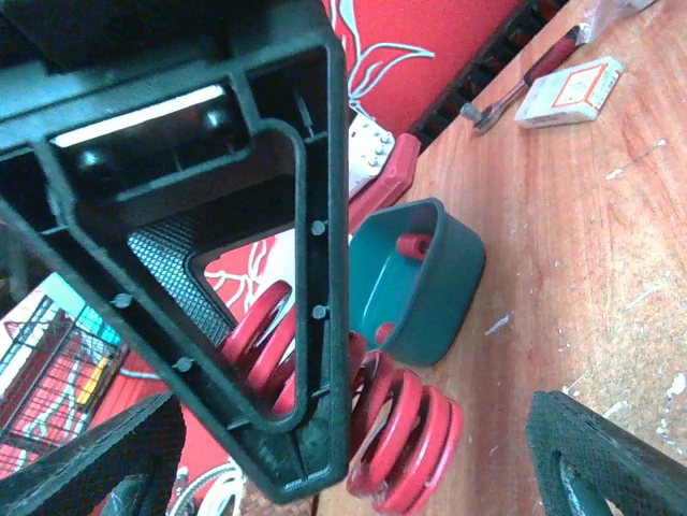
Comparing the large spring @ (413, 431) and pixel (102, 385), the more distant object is pixel (102, 385).
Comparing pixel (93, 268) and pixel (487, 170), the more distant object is pixel (487, 170).
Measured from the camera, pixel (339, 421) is 0.073 m away.
